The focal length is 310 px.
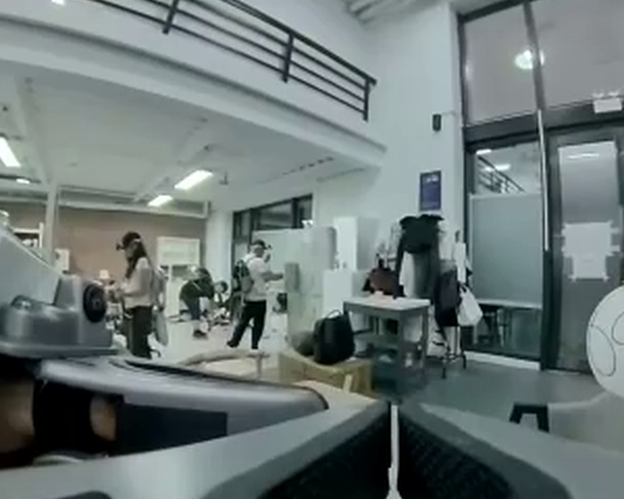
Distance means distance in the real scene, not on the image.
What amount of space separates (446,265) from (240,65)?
101.76 inches

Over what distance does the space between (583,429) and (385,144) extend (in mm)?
3652

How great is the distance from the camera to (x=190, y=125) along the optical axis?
11.094 feet

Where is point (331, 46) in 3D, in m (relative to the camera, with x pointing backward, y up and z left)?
(-3.556, 2.517, -0.137)

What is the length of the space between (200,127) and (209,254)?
279.5 centimetres

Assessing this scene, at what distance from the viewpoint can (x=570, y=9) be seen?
86.46 inches

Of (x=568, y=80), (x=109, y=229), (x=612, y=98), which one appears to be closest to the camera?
(x=612, y=98)

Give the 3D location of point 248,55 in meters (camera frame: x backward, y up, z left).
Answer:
(-2.859, 1.868, 0.690)

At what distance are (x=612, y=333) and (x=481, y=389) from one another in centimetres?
255.2

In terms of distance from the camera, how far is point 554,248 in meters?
2.416

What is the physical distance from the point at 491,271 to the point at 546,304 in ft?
2.250

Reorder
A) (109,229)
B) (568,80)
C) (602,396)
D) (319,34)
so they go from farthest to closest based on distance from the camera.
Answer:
(109,229) > (319,34) > (568,80) > (602,396)

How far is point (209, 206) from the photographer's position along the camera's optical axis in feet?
18.767

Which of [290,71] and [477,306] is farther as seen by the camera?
[290,71]

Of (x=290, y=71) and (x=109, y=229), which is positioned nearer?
(x=290, y=71)

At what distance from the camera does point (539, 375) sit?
7.543ft

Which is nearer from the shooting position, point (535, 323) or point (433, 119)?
point (535, 323)

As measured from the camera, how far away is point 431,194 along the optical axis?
10.534 feet

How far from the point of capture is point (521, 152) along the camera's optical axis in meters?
2.729

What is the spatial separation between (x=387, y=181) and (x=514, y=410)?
3.211 meters

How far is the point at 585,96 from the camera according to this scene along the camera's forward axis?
2150 millimetres

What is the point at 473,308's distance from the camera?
248.3 cm

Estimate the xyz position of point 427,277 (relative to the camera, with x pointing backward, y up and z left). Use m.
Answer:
(-2.870, -0.277, -1.100)
